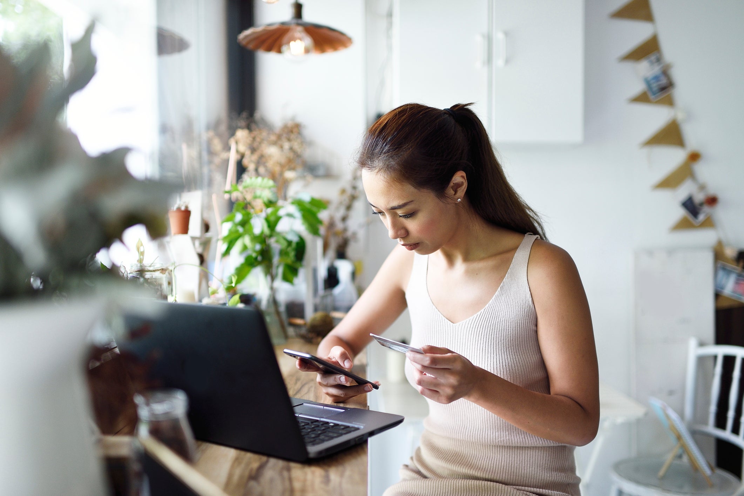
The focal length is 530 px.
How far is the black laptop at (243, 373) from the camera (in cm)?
69.5
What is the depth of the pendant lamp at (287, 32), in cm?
183.0
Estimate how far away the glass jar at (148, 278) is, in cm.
111.7
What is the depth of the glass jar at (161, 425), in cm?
45.8
